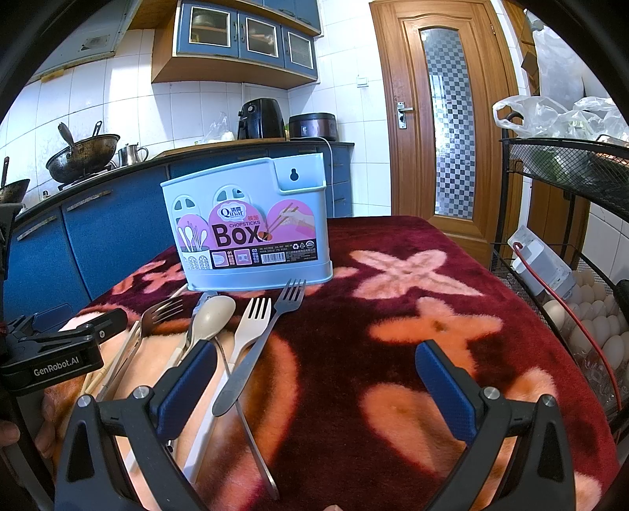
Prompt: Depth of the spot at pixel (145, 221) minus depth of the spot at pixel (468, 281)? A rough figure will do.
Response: The range offset of the spot at pixel (145, 221) beyond the spot at pixel (468, 281) is 368 millimeters.

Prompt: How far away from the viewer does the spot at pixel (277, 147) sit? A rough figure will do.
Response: Measured from the camera, the spot at pixel (277, 147) is 987 millimeters away.

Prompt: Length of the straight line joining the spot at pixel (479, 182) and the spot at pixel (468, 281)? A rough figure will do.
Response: The direct distance between the spot at pixel (479, 182) and the spot at pixel (468, 281) works out to 1301 millimeters.

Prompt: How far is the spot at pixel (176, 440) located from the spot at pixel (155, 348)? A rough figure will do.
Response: Taking depth into account, the spot at pixel (176, 440) and the spot at pixel (155, 348) are 99 millimeters apart.

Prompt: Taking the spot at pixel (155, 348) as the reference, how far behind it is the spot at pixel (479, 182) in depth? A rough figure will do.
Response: The extra depth of the spot at pixel (479, 182) over the spot at pixel (155, 348) is 943 millimeters.

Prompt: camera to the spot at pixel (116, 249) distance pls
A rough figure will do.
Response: From the lens, the spot at pixel (116, 249) is about 536 millimeters away.

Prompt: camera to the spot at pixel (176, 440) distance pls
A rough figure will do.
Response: Relative to the camera, the spot at pixel (176, 440) sits at a depth of 96 millimeters.

